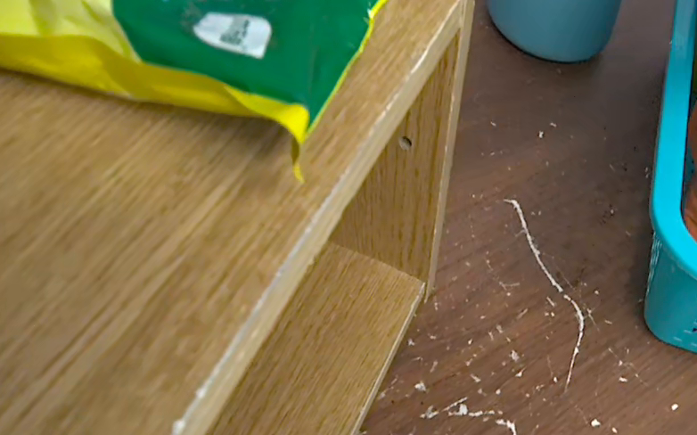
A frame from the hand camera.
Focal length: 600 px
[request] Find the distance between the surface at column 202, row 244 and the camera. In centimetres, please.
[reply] About 14.0 centimetres.
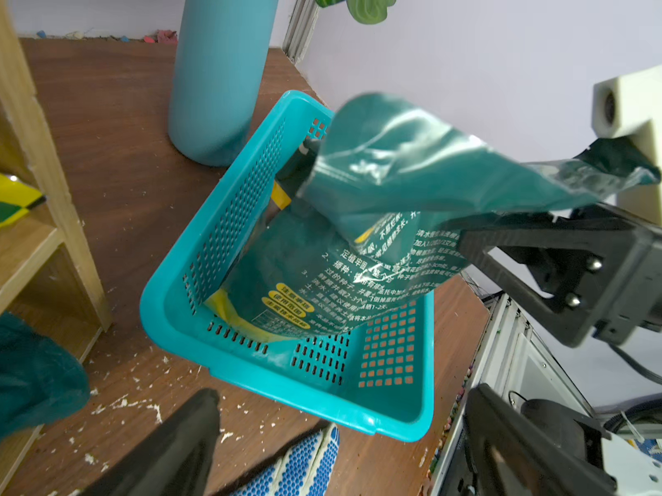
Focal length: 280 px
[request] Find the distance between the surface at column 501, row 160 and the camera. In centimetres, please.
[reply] About 9.6 centimetres.
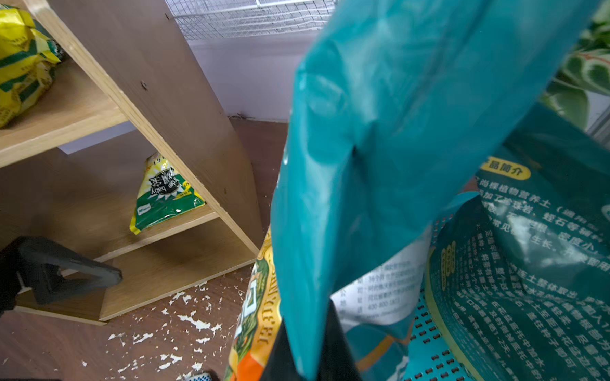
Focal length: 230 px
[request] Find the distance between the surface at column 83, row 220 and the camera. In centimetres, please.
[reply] About 33.5 centimetres.
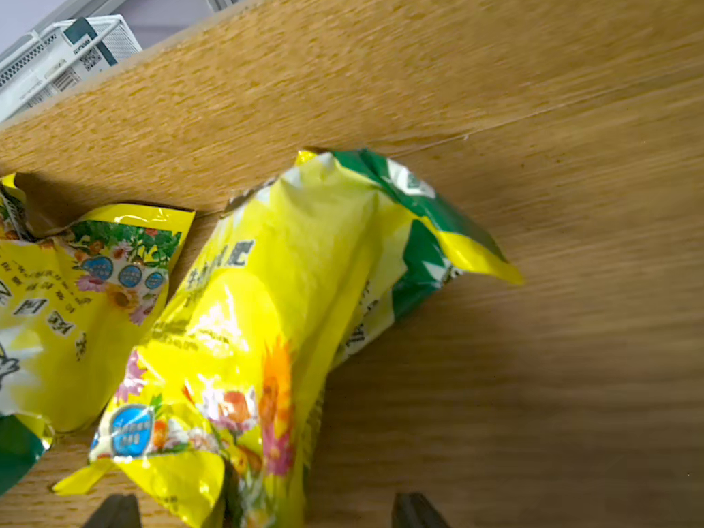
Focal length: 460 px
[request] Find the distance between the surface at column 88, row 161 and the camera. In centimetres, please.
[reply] About 19.6 centimetres.
